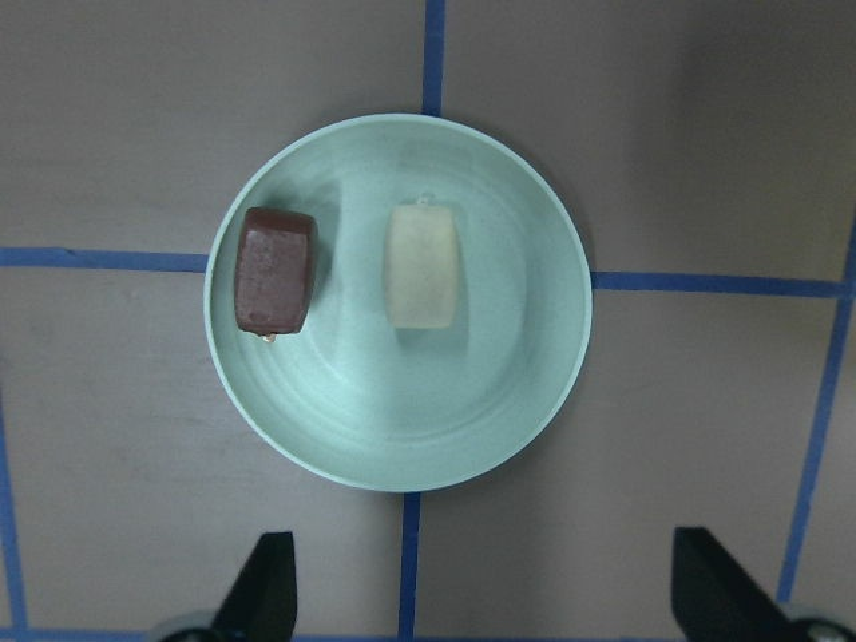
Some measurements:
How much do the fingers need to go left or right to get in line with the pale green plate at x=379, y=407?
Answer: Left: 4.2 cm.
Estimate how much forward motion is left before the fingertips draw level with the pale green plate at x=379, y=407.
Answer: Roughly 19.2 cm.
